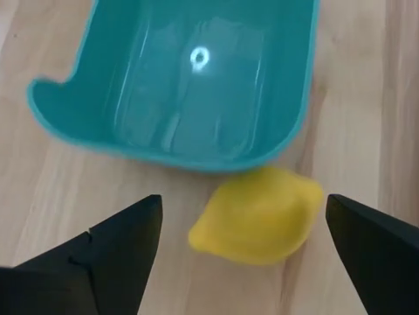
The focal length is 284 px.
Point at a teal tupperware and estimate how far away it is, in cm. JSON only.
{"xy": [97, 104], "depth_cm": 14.4}
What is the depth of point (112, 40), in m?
0.149
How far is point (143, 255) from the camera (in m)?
0.088
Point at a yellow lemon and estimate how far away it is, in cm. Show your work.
Position in the image: (258, 217)
Endpoints: (238, 263), (274, 167)
Size in pixels = √((274 - 238)² + (263 - 167)²) = 103 px
Physical size ≈ 4.6 cm
Depth = focal length · physical size / size in pixels = 284 · 4.6 / 103 = 12.7 cm
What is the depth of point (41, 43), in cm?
17.3
